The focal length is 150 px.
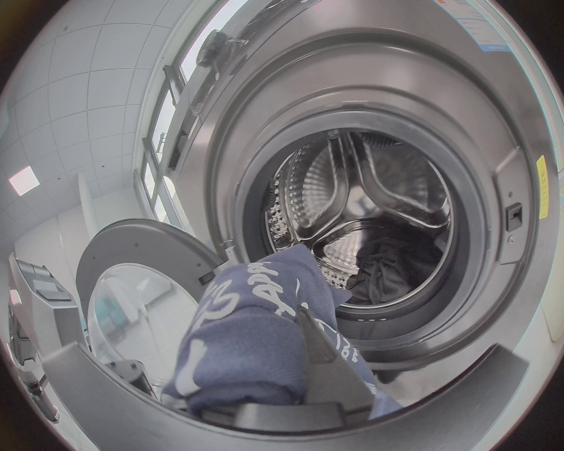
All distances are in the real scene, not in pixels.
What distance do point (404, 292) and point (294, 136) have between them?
0.993 feet

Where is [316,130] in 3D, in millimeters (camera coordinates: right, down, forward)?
(29, -83, 120)

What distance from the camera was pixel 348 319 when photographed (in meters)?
0.235

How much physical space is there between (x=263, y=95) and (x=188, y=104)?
0.491ft

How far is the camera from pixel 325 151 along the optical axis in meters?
0.403

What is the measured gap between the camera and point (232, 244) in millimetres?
264

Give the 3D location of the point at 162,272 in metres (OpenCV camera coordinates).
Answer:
(-0.217, 0.087, 0.222)

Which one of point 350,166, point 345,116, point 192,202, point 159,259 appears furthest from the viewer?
point 350,166

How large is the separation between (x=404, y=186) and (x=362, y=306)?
0.986ft

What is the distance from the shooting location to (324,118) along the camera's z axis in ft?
0.369

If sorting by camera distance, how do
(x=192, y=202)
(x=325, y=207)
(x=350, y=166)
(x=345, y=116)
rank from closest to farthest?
(x=345, y=116) → (x=192, y=202) → (x=350, y=166) → (x=325, y=207)

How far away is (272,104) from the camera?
135 mm

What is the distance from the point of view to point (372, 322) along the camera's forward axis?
203mm

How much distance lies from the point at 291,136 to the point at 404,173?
34.1 centimetres

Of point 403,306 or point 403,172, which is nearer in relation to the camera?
point 403,306

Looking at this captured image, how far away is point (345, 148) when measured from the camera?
35.7 cm

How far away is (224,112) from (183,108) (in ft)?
0.382

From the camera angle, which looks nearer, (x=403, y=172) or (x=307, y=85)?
(x=307, y=85)

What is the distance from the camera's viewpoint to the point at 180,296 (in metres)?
0.226

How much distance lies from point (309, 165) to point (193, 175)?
326 millimetres

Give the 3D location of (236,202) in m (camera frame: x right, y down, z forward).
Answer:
(-0.067, -0.031, 0.211)

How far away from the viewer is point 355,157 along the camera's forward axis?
348mm

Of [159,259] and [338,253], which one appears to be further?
[338,253]
